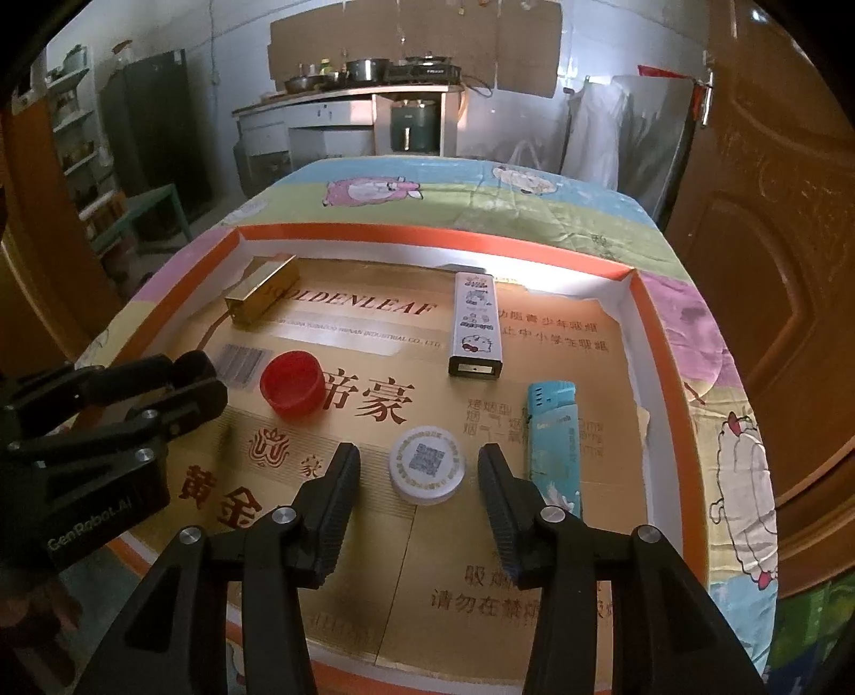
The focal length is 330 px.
<question>To swap the red cap at (292, 379) and the white lid, which way should someone at the camera slide the red cap at (292, 379), left or right?</question>
<answer>Right</answer>
<question>Pushing the red cap at (292, 379) away from the white lid: left or right, camera view?</question>
<answer>Left</answer>
<question>Should a person facing the camera turn right to look at the gold box at (274, 278)?</question>
<answer>Yes</answer>
